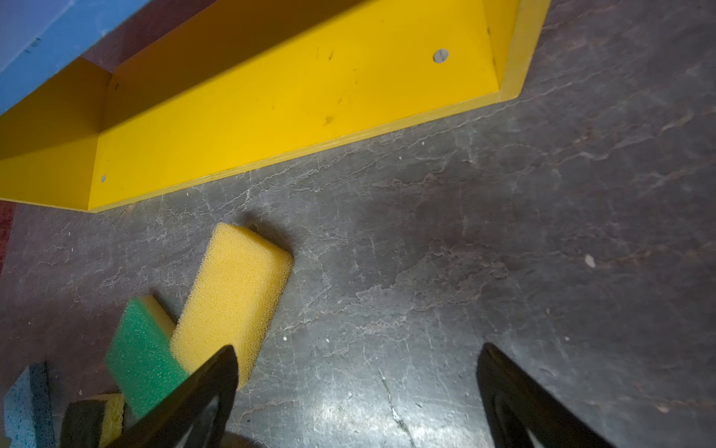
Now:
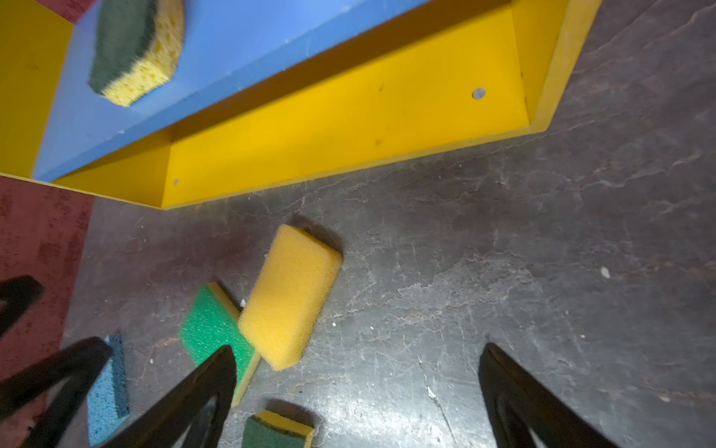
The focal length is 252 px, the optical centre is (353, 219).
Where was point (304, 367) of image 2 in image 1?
[252, 391]
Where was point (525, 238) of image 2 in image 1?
[499, 224]
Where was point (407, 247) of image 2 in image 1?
[365, 243]
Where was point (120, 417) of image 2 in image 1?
out of view
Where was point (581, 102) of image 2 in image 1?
[556, 62]
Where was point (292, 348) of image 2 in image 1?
hidden
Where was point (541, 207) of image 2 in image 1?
[515, 188]
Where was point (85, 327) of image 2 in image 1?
[6, 355]
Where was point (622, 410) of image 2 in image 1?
[614, 425]
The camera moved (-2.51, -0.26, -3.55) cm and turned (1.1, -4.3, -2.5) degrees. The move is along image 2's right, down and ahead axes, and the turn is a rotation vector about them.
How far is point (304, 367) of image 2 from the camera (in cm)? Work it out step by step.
Match in image 1: (252, 391)
Lens distortion: small, but non-square pixels can throw off triangulation
Depth by eye ≈ 24.3 cm
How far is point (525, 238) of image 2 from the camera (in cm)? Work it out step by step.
Match in image 1: (499, 224)
Lens distortion: small
Corrected for the turn = (499, 224) rotated by (-1.1, 4.3, 2.5) degrees = (525, 236)
Disparity in y = 236 - 238 = -2 px, too small to triangulate
Depth by eye ≈ 18.1 cm
